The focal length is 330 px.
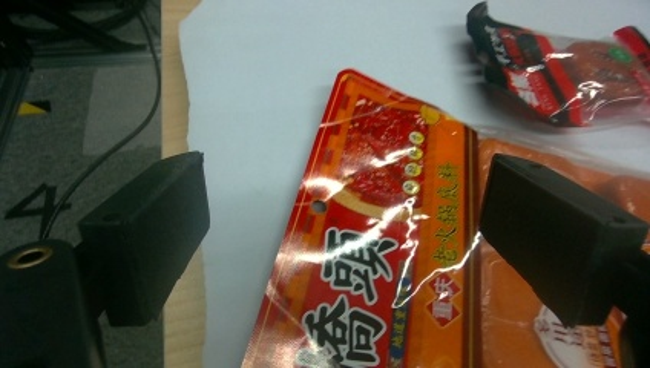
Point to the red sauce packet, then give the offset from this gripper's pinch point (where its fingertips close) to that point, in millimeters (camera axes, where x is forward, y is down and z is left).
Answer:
[368, 252], offset (47, 36, -16)

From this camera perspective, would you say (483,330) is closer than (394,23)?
Yes

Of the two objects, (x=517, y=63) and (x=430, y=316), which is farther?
(x=517, y=63)

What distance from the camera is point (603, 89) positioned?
0.746ft

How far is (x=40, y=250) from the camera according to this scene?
0.200 ft

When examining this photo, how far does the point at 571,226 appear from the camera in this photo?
0.071 meters

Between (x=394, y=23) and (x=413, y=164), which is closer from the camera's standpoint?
(x=413, y=164)

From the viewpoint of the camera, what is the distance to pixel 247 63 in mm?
223

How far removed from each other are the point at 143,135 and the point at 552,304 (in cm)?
110.7

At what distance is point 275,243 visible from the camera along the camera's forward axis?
0.527 feet

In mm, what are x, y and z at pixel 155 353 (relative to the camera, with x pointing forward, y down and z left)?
(704, 360, 361)

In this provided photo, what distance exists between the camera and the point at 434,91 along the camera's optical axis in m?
0.232

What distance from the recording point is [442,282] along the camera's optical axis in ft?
0.482

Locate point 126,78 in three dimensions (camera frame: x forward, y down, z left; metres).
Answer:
(1.079, -0.345, 0.648)

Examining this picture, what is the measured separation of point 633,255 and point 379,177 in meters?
0.118

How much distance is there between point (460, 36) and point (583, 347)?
23.3 centimetres

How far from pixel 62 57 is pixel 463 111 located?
134.1 cm

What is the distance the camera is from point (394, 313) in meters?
0.141
